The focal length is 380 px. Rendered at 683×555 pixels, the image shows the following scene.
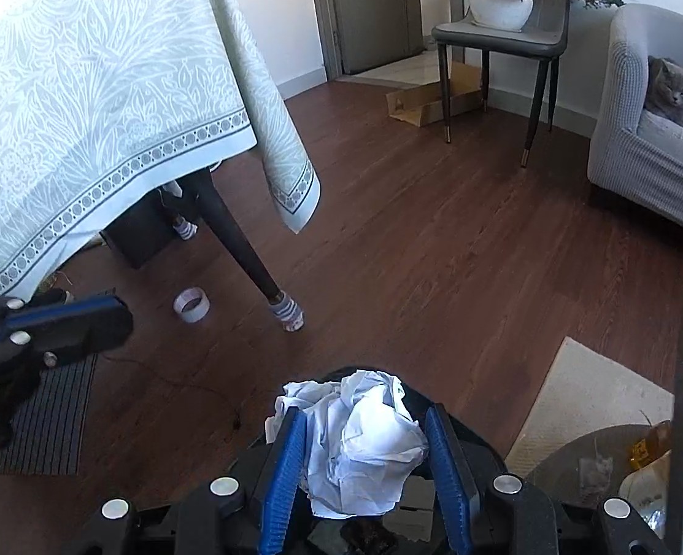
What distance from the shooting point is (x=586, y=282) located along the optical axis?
0.74 metres

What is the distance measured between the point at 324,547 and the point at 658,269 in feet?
3.31

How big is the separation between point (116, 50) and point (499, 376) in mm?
747

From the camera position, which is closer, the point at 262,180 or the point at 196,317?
the point at 196,317

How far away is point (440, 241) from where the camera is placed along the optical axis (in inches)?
35.57

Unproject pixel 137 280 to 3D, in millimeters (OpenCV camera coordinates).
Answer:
(-601, -5, 993)

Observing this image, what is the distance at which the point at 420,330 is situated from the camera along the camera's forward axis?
0.73 metres

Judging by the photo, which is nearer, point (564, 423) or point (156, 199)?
point (564, 423)

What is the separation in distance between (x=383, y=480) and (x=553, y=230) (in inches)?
38.21

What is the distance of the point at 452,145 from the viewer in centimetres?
125.5

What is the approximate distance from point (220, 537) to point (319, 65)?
2.31 m

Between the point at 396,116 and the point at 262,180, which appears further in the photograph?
the point at 396,116

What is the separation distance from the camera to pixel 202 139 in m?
0.38

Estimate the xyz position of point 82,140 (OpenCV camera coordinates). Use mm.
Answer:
(-263, -145, 298)

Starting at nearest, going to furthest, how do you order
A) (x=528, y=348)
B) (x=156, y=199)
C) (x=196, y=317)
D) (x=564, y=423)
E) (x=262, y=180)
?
(x=564, y=423) → (x=528, y=348) → (x=196, y=317) → (x=156, y=199) → (x=262, y=180)

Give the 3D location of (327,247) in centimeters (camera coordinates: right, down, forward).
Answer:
(-3.4, -7.5, 94.4)

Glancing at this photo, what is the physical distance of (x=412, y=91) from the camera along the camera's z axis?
4.874ft

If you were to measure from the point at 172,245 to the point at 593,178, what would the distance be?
4.055 ft

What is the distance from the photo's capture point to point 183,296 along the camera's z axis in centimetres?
86.2

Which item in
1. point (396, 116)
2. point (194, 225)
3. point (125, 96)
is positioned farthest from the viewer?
point (396, 116)

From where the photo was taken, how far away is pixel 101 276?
104.4cm

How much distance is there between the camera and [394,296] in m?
0.80

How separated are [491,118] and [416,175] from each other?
0.61m
